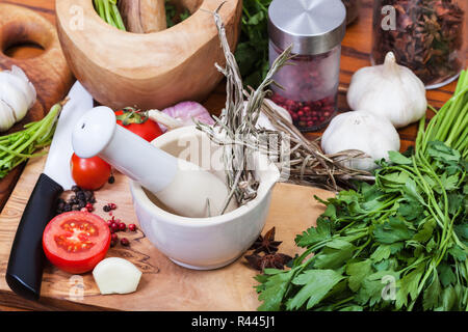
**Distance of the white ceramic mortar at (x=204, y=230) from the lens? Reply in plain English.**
I'd say 68.8 cm.

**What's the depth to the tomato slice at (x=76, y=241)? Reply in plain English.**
Roughly 75.7 cm from the viewpoint.

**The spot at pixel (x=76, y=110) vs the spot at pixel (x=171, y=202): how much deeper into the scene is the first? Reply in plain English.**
Around 16.0 cm deeper.

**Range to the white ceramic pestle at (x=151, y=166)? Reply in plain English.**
Roughly 68.7 cm from the viewpoint.

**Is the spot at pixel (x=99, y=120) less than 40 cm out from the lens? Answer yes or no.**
no

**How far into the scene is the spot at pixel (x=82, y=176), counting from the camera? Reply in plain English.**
Maybe 80.2 cm.

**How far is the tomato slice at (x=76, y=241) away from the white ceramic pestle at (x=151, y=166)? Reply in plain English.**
The distance is about 11.0 cm.

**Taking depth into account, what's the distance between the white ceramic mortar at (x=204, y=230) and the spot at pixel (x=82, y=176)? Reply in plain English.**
Best guess: 15.7 cm.

